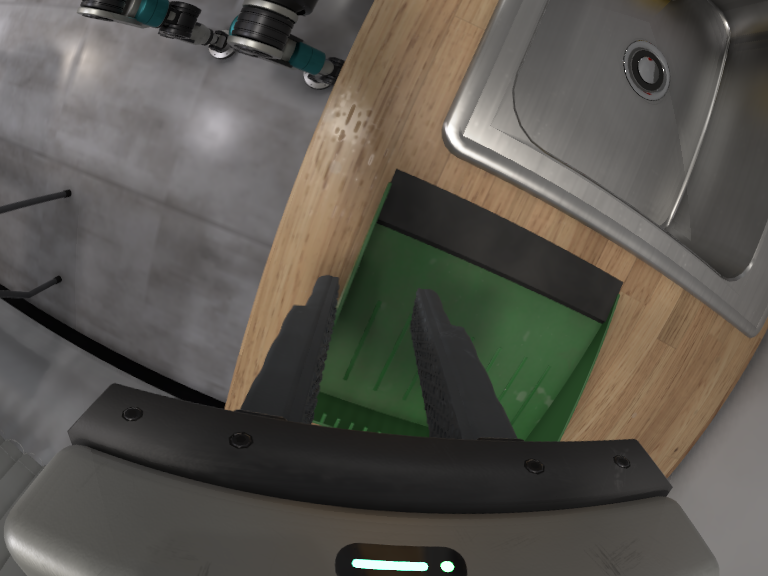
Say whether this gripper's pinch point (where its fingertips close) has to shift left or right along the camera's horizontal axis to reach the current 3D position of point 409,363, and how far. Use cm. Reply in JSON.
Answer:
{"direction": "right", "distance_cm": 2.8}

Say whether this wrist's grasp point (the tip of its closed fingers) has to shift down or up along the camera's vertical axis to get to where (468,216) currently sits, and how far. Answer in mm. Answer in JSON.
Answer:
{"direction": "up", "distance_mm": 66}

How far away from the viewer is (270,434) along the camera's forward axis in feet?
0.231

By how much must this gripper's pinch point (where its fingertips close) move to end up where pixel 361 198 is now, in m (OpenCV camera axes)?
(-0.013, -0.079, 0.098)

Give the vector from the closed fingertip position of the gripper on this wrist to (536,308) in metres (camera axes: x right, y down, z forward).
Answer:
(0.142, 0.010, 0.127)

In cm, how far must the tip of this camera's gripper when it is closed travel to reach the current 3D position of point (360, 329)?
13.5

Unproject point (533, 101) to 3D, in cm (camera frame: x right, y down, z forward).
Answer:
(18.8, -23.5, 43.3)

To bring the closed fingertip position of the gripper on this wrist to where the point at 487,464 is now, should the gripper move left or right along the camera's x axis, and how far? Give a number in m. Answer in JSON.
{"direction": "right", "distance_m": 0.025}

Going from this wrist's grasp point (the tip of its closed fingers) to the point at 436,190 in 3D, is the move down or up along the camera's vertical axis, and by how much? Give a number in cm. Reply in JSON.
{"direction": "up", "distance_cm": 8.6}

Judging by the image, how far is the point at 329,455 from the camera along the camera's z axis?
6.8cm

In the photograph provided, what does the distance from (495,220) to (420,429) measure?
0.210 metres

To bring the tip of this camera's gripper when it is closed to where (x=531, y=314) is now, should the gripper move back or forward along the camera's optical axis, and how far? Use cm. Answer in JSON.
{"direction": "forward", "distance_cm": 12.9}

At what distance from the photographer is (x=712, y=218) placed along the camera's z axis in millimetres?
404

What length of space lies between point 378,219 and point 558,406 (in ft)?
0.843

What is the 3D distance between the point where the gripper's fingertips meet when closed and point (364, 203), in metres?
0.125

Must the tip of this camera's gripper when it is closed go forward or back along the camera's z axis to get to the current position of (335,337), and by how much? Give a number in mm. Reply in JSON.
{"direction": "forward", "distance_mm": 134}

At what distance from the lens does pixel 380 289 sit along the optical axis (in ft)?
1.074

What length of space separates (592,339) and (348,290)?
24.3 centimetres

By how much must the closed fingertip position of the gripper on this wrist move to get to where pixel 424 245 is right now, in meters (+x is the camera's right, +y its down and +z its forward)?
(0.037, -0.043, 0.107)

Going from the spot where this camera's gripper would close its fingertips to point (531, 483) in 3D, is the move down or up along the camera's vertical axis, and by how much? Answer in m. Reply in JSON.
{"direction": "down", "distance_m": 0.030}
